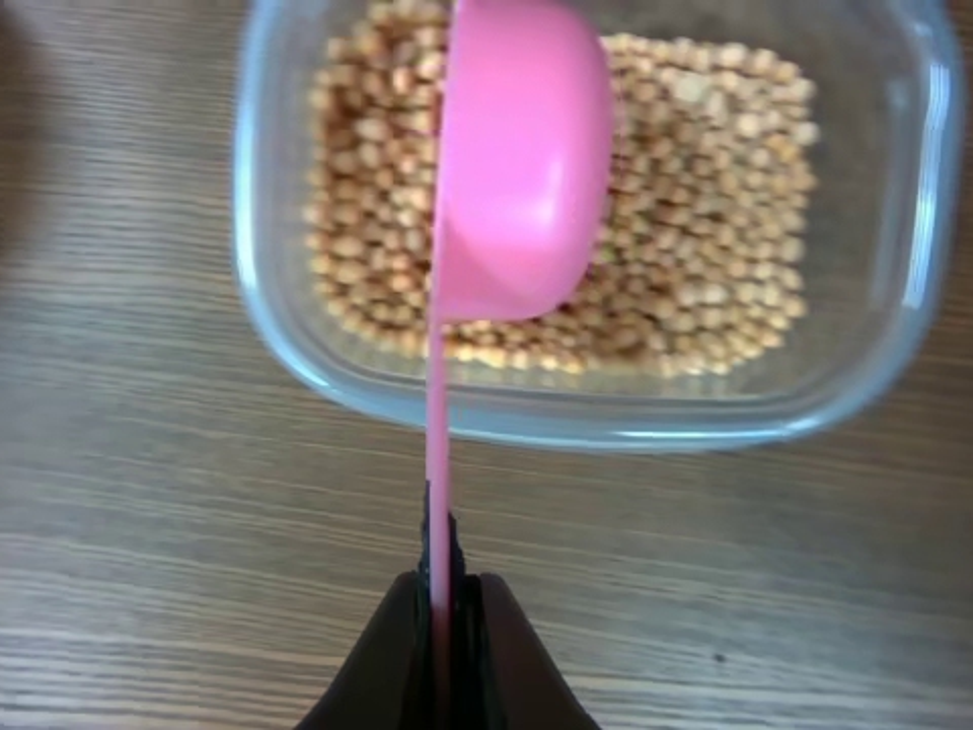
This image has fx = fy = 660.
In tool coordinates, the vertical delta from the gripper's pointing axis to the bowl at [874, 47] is 7.5 cm up.
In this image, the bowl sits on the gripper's right.
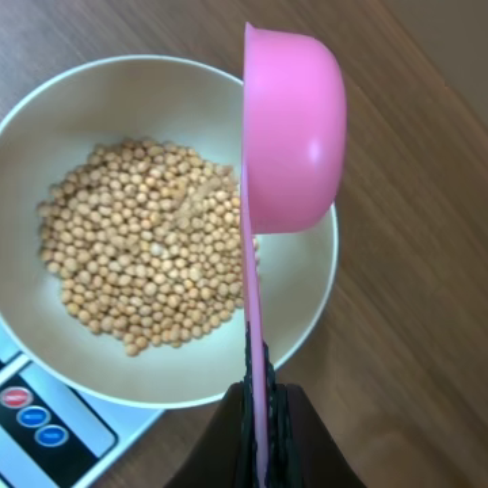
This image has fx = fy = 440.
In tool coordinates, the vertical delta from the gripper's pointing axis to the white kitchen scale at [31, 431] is 12.0 cm down.
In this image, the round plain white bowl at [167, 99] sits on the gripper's left.
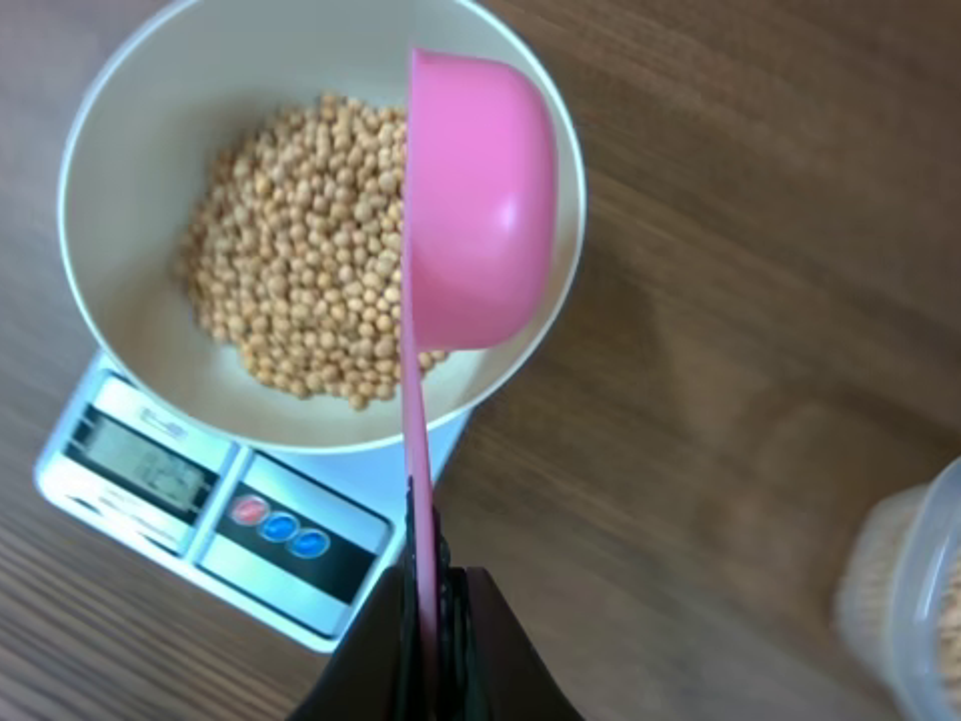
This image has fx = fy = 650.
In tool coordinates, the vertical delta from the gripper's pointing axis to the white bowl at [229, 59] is 7.3 cm up.
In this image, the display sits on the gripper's left.
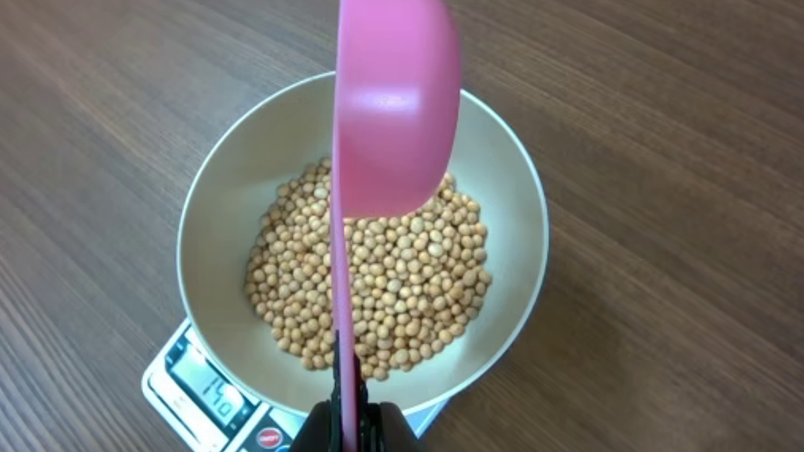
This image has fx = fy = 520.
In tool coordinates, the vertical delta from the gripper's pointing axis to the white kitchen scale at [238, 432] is 15.1 cm down.
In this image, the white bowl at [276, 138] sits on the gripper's left.
